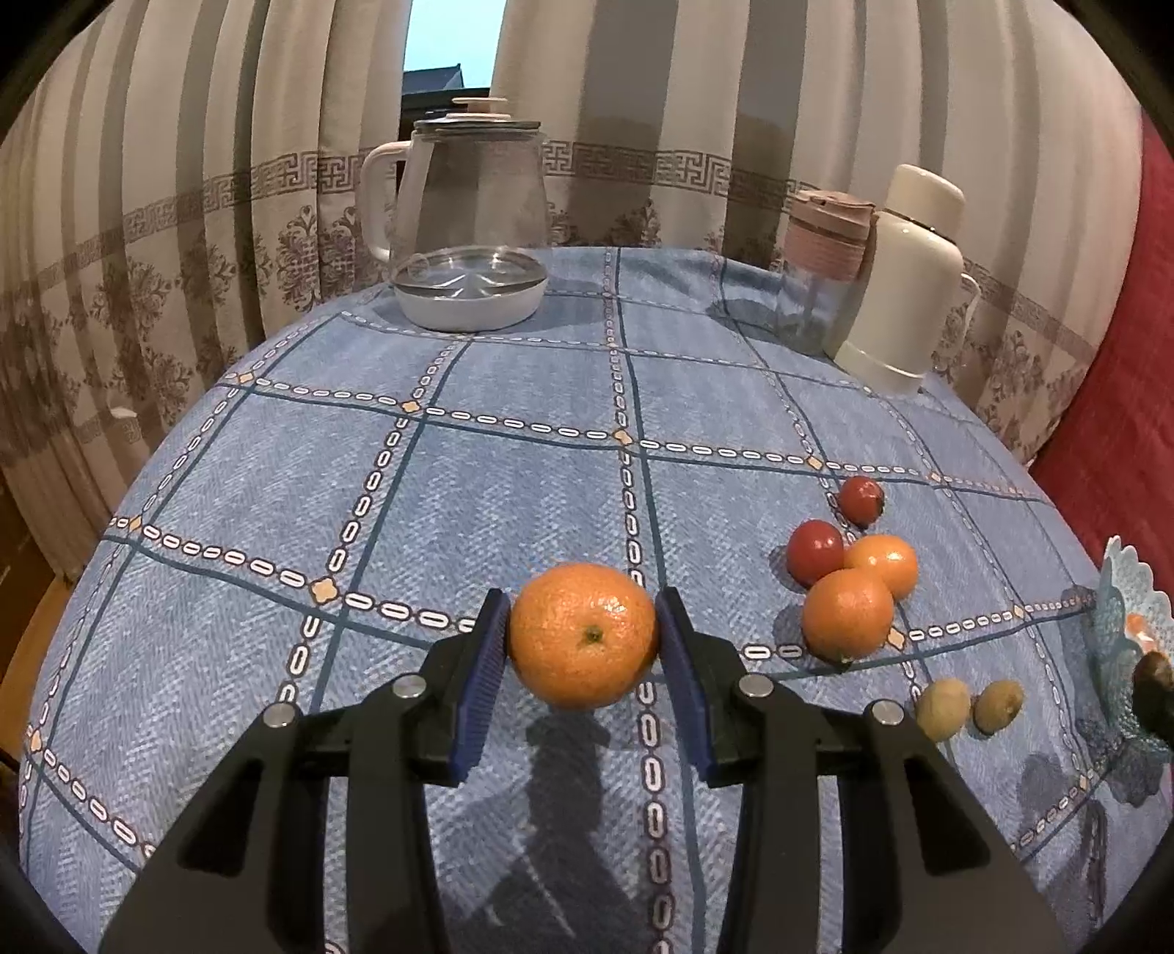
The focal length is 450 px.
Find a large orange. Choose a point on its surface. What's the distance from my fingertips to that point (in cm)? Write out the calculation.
Where the fingertips would meet: at (580, 601), depth ≈ 13.1 cm
Large orange: at (580, 621), depth ≈ 10.3 cm
Ahead = object depth - fingertip depth = 10.3 - 13.1 = -2.8 cm
Right of the fingertips ≈ 0.0 cm
Down from the fingertips ≈ -0.2 cm
Total distance = sqrt(ahead^2 + right^2 + down^2) = sqrt((-2.8)^2 + 0.0^2 + (-0.2)^2) = 2.8 cm
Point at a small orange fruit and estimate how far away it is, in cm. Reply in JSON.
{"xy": [845, 621], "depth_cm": 14.3}
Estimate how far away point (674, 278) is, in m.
0.472
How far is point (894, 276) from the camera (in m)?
0.330
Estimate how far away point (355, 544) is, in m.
0.175
